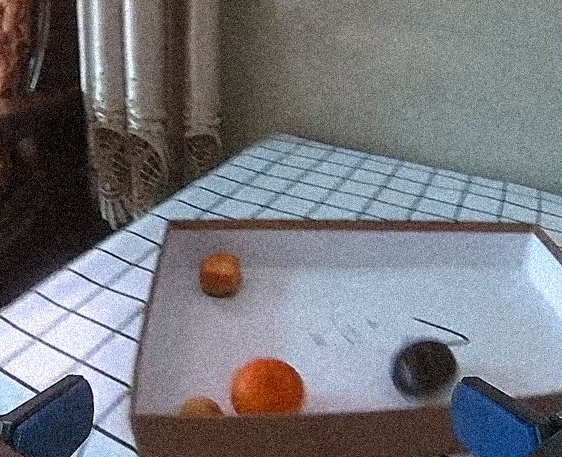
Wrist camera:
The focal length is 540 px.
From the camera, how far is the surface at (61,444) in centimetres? about 11.0 cm
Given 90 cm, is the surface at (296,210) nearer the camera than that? yes
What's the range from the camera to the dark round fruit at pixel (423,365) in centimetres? about 31.9 cm
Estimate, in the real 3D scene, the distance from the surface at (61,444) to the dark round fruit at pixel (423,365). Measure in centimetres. about 25.2 cm
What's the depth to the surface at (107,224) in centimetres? about 87.0 cm
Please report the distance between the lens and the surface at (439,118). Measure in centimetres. about 68.5 cm
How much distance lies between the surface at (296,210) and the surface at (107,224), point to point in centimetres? about 43.2 cm
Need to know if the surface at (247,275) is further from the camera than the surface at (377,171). no
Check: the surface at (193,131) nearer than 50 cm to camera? no
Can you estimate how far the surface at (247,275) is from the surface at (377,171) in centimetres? about 29.2 cm
